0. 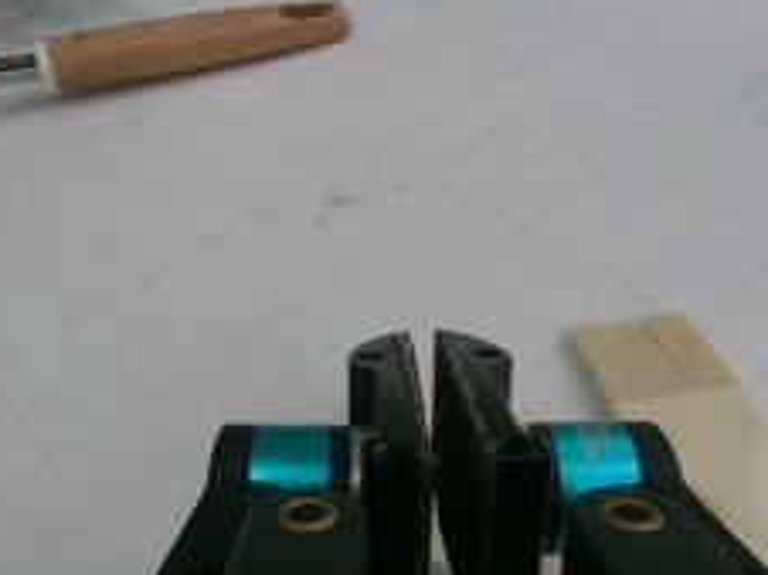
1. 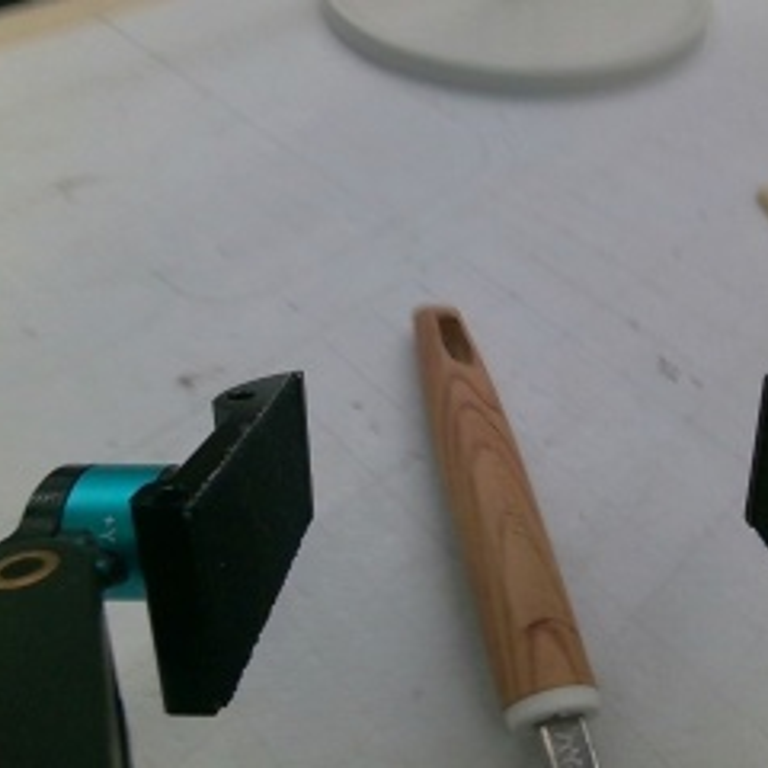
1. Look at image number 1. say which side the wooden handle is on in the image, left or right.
Right
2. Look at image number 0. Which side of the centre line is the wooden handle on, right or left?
Left
